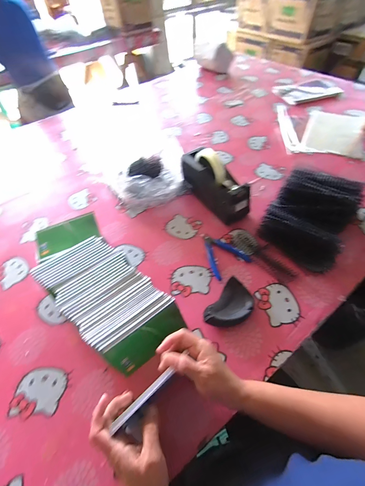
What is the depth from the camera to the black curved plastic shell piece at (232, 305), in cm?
42.8
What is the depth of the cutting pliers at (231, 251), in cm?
50.7
